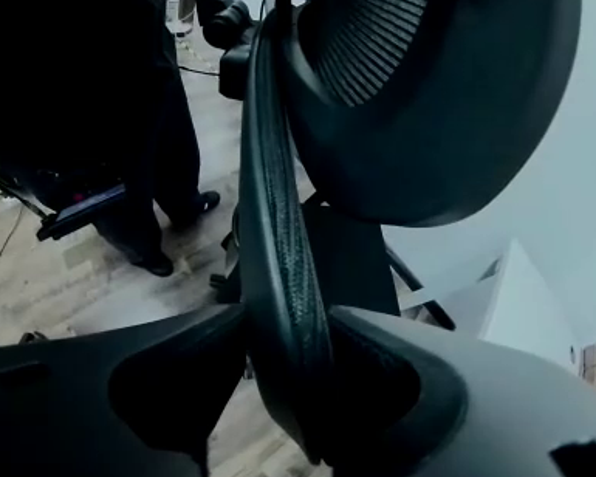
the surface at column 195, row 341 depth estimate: 8 cm.
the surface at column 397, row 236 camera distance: 131 cm.
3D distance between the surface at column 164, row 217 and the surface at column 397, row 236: 127 cm.
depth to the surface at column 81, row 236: 90 cm.
